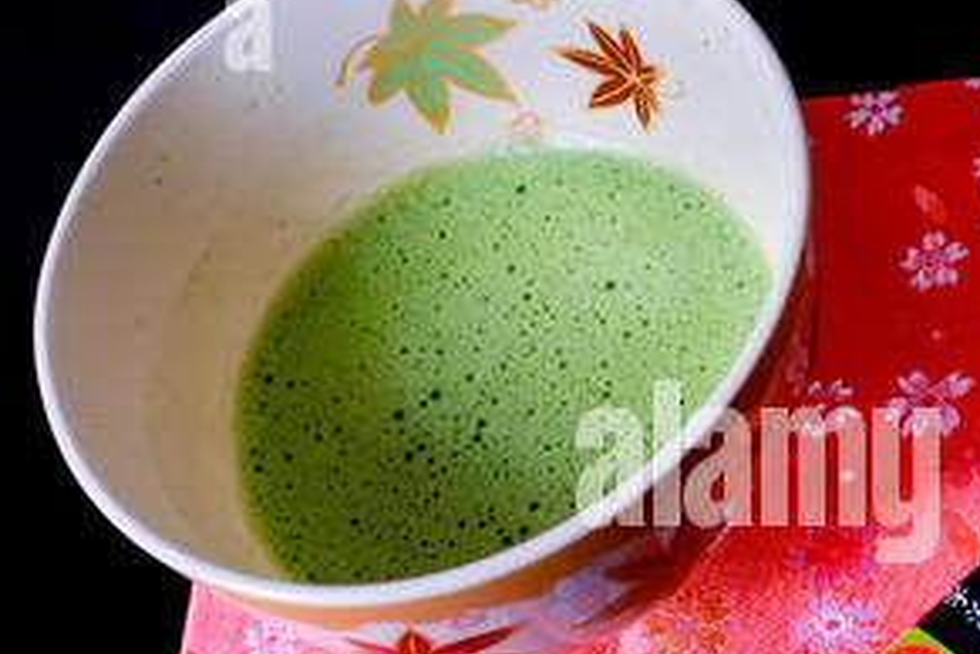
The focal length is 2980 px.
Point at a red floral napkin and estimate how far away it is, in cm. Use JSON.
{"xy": [745, 618], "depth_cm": 45.5}
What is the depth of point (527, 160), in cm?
48.9
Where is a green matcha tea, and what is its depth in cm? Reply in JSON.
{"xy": [479, 359], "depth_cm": 46.7}
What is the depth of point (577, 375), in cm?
46.0
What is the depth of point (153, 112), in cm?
46.0
